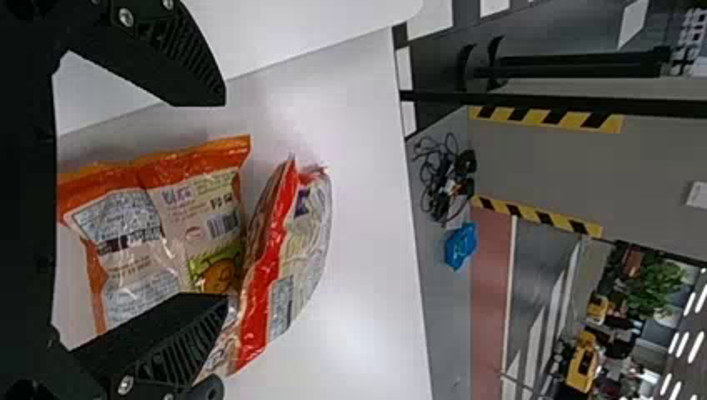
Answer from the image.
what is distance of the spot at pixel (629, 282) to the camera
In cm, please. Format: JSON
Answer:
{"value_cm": 930.8}
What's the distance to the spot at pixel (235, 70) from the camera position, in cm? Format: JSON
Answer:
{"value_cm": 30.7}
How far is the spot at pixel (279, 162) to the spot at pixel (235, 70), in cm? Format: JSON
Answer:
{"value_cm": 12.0}
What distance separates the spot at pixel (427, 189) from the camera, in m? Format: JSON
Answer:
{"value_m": 2.064}
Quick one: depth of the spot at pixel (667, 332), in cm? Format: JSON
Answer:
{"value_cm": 932.9}
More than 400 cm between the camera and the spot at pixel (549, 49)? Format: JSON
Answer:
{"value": false}
